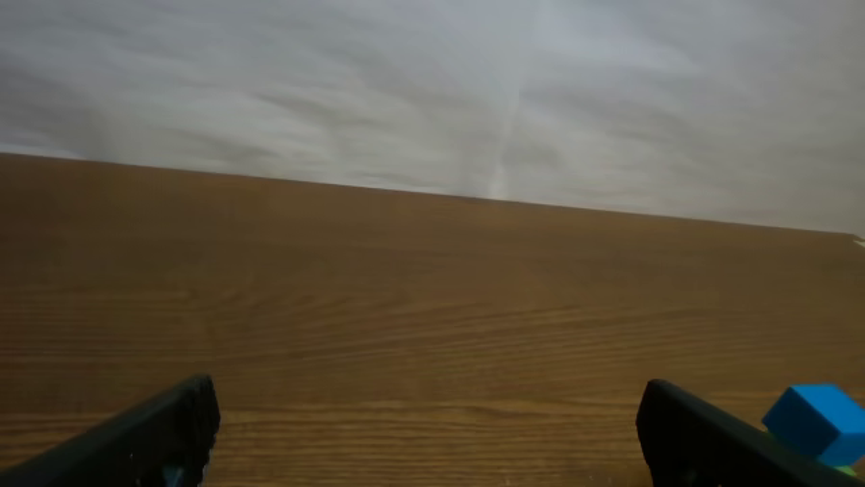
Input: Looking down the gripper's axis, how far ahead of the tips is the blue cube?
A. 0.095 m
B. 0.048 m
Output: A. 0.095 m
Input: From the end effector's own viewpoint, up or down to point at the blue cube?
A. down
B. up
Output: A. down
Input: right shift needed to reach the blue cube?
A. No
B. Yes
Output: B. Yes
